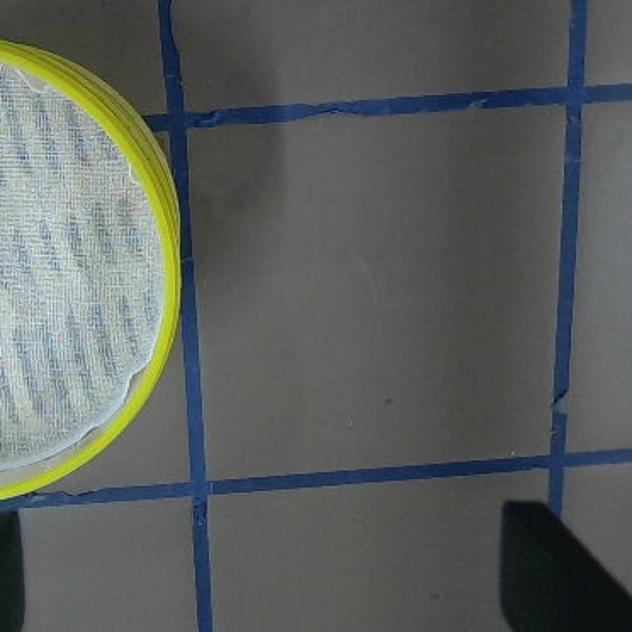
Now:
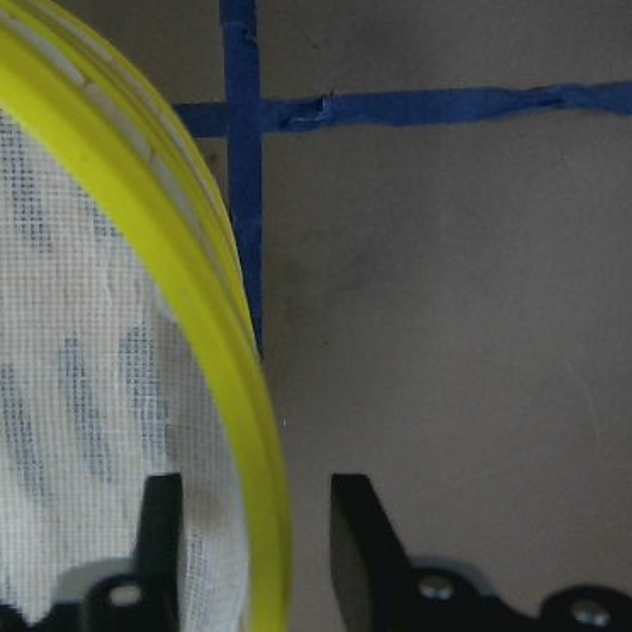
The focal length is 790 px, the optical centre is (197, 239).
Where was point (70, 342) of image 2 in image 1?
[97, 203]
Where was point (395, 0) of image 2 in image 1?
[248, 63]
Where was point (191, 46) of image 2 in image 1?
[150, 86]
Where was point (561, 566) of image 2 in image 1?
[361, 364]
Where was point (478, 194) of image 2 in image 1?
[296, 157]
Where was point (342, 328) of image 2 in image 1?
[232, 229]
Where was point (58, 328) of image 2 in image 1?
[92, 197]
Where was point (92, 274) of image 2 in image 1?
[105, 174]
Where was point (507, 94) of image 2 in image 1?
[306, 107]
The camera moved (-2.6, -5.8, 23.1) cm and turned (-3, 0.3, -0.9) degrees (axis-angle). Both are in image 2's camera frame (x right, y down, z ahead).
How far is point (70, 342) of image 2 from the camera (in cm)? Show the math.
Match in image 1: (97, 203)
Lens distortion: small
Corrected for the turn = (97, 203) rotated by (3, -0.3, 0.9) degrees = (93, 160)
Disparity in y = 160 - 342 = -182 px
Pixels from centre = 160 - 239 = -79 px
Depth = (focal length × move down - pixels from centre × move ahead) / disparity = (790 × (-5.8) - (-79) × 23.1) / (-182) = (-4582 - (-1824.9)) / (-182) = -2757.1 / (-182) = 15.1 cm
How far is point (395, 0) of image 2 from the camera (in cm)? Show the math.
Match in image 1: (248, 63)
Lens distortion: small
Corrected for the turn = (248, 63) rotated by (3, -0.3, 0.9) degrees = (248, 20)
Disparity in x = 248 - 395 = -147 px
Pixels from centre = 248 - 197 = 51 px
Depth = (focal length × move right - pixels from centre × move ahead) / disparity = (790 × (-2.6) - 51 × 23.1) / (-147) = (-2054 - 1178.1) / (-147) = -3232.1 / (-147) = 22.0 cm
